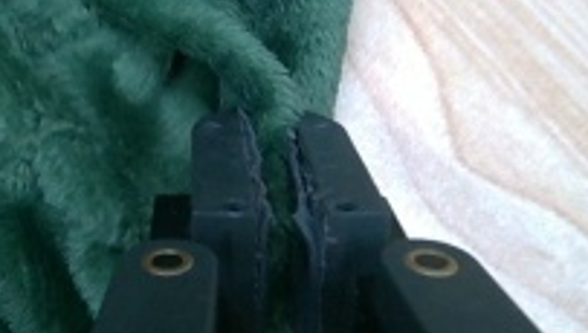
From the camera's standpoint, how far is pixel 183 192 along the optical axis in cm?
8.8

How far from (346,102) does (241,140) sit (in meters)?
0.040

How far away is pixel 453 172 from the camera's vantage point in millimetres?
118

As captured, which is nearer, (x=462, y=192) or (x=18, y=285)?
(x=18, y=285)

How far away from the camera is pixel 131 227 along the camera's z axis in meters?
0.078

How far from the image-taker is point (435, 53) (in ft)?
0.404

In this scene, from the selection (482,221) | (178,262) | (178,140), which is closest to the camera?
(178,262)

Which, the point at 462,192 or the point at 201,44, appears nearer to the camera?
the point at 201,44

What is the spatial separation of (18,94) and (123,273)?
3.2 cm

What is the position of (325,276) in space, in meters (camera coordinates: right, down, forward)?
(0.003, 0.013, 0.074)

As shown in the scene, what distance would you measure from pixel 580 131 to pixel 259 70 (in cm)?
6.6

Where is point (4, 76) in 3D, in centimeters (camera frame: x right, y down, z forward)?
(-3.9, -1.2, 8.0)

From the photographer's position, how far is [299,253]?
0.081 m

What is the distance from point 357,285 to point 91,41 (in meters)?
0.052

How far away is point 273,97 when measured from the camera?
8.7cm

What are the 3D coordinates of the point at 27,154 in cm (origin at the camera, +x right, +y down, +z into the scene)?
(-3.4, -0.1, 7.6)

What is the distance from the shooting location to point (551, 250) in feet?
0.381

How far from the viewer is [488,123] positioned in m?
0.121

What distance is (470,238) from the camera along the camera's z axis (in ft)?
0.380

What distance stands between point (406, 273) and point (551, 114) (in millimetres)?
67

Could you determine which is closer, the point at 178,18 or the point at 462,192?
the point at 178,18

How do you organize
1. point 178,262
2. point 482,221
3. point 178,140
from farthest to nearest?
point 482,221 → point 178,140 → point 178,262

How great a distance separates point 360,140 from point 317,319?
0.049 m
